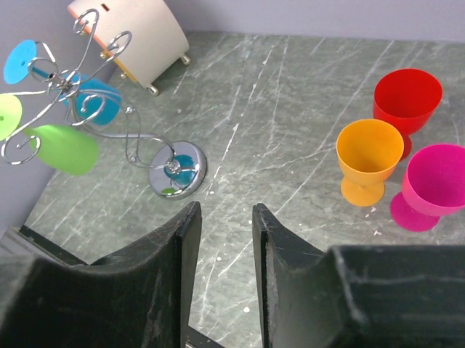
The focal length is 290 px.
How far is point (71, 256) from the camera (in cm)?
68.4
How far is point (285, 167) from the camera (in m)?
0.590
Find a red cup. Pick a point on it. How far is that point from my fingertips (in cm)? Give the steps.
Where the fingertips would meet: at (232, 204), depth ≈ 14.9 cm
Red cup: at (407, 93), depth ≈ 43.0 cm
Ahead = object depth - fingertip depth = 43.0 - 14.9 = 28.1 cm
Right of the fingertips ≈ 26.1 cm
Down from the fingertips ≈ -13.6 cm
Total distance = sqrt(ahead^2 + right^2 + down^2) = sqrt(28.1^2 + 26.1^2 + (-13.6)^2) = 40.7 cm
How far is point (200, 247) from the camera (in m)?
0.583
